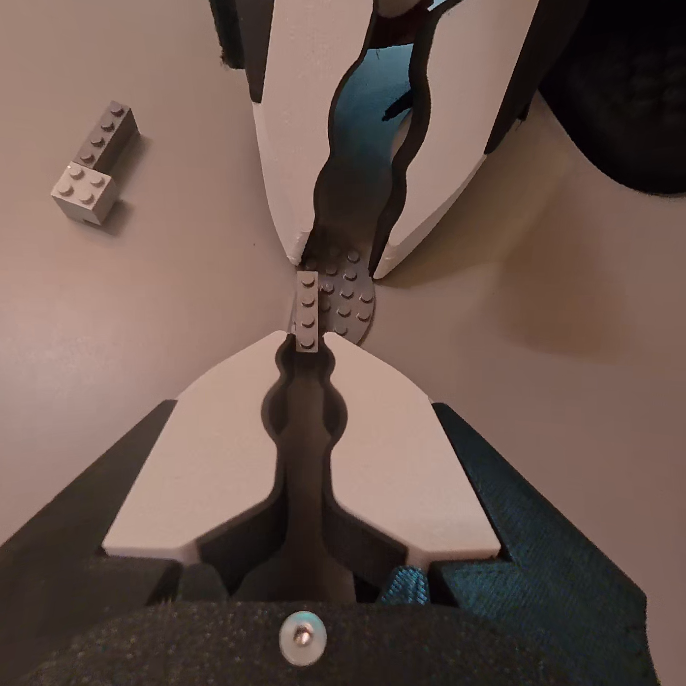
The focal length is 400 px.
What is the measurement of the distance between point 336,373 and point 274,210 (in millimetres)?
72

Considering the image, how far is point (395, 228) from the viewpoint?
14.6 cm

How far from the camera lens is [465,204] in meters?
0.19

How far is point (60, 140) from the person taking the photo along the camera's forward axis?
0.16 meters

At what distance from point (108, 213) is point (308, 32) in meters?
0.10

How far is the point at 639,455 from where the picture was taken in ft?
0.56

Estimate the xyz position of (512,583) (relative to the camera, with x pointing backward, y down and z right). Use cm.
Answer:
(-6.0, 3.6, 2.5)

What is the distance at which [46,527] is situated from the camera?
0.193ft

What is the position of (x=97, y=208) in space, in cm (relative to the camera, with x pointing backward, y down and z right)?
(-14.3, -5.0, -9.3)

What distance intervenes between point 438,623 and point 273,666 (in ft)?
0.07

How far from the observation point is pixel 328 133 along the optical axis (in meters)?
0.13

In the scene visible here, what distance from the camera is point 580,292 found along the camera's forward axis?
19.0 centimetres

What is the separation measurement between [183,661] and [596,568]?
0.06 metres

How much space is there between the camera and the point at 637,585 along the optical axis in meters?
0.15

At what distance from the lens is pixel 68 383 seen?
0.13 m

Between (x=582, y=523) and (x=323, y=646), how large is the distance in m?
0.15

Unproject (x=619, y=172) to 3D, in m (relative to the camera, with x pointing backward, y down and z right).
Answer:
(-0.211, -0.082, 0.132)
